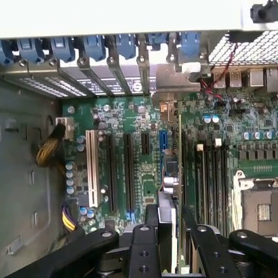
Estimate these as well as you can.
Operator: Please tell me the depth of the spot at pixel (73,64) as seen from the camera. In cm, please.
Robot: ~15.8 centimeters.
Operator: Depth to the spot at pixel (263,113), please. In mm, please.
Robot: ~252 millimeters.
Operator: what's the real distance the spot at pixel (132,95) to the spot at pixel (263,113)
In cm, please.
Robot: ~15.1 centimeters.
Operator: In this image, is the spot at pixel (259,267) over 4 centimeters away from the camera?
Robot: Yep.
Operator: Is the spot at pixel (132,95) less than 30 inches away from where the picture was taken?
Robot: Yep.
